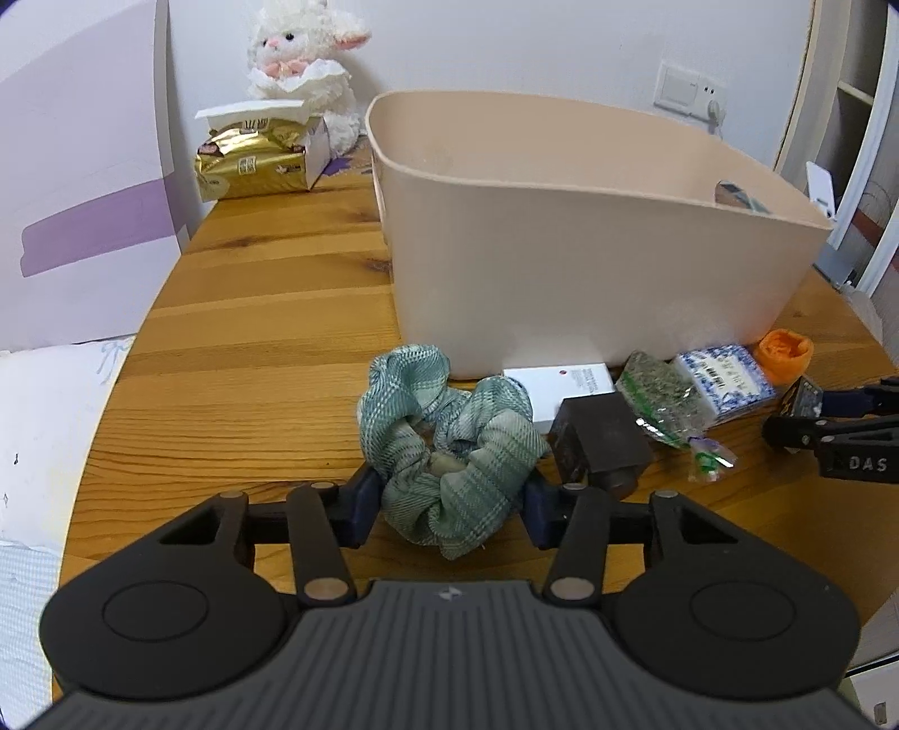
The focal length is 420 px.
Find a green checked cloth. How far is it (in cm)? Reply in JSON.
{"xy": [450, 495], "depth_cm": 13.4}
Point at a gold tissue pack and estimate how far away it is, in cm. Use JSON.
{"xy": [260, 155], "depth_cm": 36.3}
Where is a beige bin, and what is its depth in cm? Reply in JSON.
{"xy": [550, 232], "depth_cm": 14.9}
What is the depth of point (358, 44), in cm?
40.2
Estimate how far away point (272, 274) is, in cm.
29.1
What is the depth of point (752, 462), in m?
0.195
